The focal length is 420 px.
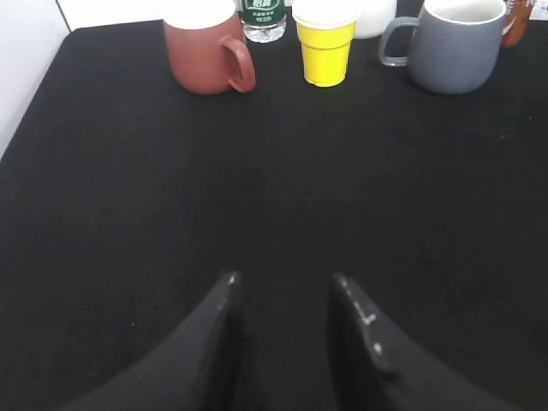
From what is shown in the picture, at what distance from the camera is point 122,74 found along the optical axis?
52.9cm

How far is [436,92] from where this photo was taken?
45.8 cm

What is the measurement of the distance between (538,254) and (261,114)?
11.19 inches

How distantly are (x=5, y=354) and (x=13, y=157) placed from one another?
218 mm

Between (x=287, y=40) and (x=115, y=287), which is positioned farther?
(x=287, y=40)

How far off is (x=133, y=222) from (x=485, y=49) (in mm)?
374

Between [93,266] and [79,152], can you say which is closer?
[93,266]

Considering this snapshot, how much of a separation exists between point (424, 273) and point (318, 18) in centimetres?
27.3

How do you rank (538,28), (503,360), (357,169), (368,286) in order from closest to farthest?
1. (503,360)
2. (368,286)
3. (357,169)
4. (538,28)

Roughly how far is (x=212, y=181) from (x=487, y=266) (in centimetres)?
23.8

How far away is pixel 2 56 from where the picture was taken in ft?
1.597

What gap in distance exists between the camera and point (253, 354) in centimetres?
28.2

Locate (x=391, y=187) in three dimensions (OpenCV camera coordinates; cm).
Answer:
(10.3, -0.3, 37.2)

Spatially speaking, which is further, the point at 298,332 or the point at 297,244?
the point at 297,244

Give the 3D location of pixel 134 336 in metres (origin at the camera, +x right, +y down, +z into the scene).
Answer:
(-0.097, 0.102, 0.296)

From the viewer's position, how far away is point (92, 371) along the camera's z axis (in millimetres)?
282

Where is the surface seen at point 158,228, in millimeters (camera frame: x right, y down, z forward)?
(-98, 32, 359)

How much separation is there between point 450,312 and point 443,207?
9.5cm

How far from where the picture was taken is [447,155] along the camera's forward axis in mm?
394

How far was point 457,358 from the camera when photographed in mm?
271

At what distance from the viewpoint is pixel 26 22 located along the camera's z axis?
527mm

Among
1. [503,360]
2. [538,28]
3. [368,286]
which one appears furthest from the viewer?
[538,28]

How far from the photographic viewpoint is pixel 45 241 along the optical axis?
35.8cm
